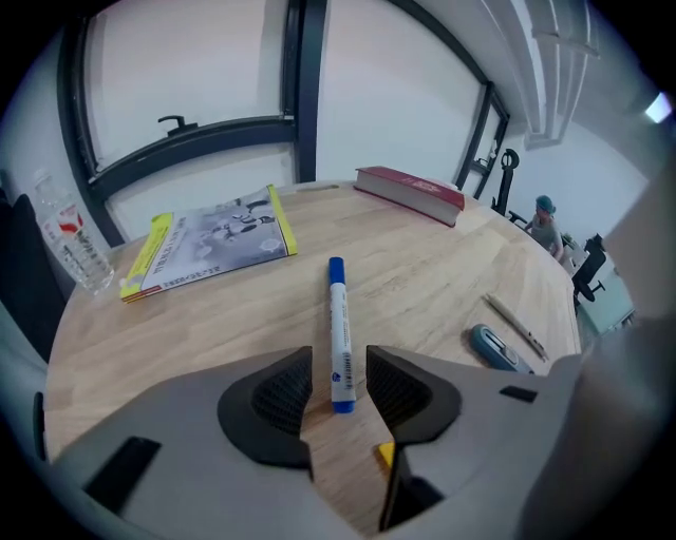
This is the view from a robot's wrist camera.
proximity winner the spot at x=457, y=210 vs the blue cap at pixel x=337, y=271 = the blue cap at pixel x=337, y=271
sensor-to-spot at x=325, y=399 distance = 9.9 cm
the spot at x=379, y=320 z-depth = 14.9 cm
